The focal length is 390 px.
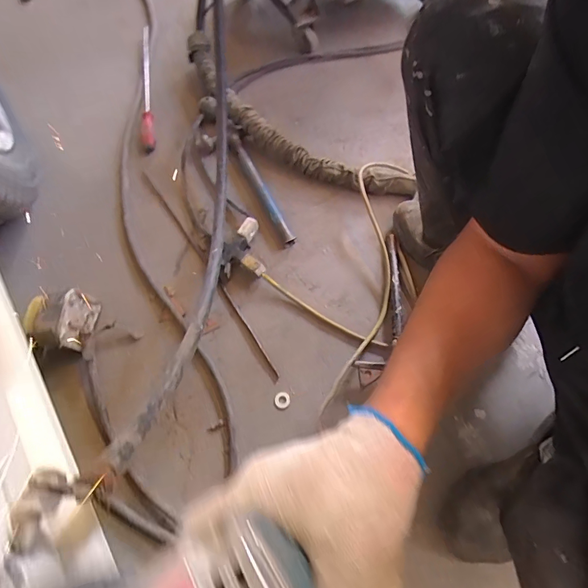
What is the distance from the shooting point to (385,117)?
823 millimetres

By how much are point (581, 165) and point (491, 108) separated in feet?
0.300

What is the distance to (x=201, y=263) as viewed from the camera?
2.188ft

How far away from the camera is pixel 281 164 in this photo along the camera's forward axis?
772 mm

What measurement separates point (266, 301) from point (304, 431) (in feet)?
0.700

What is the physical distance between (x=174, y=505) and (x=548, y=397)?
0.560 meters

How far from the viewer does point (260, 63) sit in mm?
1153

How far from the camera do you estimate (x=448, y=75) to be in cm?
30.3

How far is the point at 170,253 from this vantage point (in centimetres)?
67.9

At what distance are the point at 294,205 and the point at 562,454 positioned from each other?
0.559 metres

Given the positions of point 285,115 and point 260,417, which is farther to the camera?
point 285,115

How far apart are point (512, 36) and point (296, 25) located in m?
0.869

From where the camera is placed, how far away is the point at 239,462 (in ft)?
1.788

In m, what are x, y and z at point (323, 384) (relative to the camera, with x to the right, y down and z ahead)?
(0.046, 0.140, 0.598)

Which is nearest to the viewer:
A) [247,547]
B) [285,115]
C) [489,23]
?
[247,547]

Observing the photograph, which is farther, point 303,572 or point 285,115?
point 285,115

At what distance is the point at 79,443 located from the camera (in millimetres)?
582

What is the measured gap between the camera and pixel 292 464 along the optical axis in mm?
215

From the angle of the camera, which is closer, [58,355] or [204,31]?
[58,355]

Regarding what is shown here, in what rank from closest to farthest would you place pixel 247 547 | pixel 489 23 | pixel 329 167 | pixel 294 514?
pixel 247 547 < pixel 294 514 < pixel 489 23 < pixel 329 167

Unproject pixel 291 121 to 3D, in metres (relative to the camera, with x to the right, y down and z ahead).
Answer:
(-0.006, -0.394, 0.888)

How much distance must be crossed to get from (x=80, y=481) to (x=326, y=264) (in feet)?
1.660

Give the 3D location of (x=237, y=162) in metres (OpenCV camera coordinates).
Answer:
(-0.114, -0.265, 0.783)
